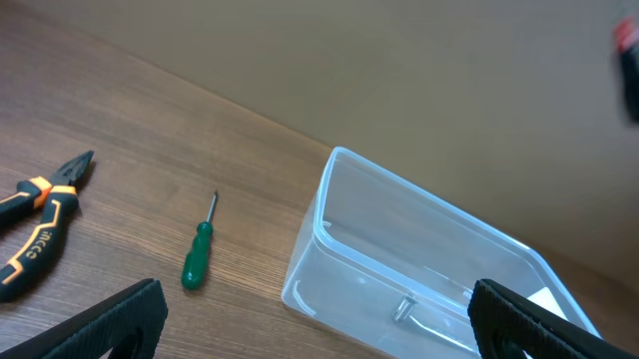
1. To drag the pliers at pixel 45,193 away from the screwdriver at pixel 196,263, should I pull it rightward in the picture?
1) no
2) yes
1)
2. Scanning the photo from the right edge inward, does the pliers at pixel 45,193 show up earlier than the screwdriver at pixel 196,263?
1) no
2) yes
1)
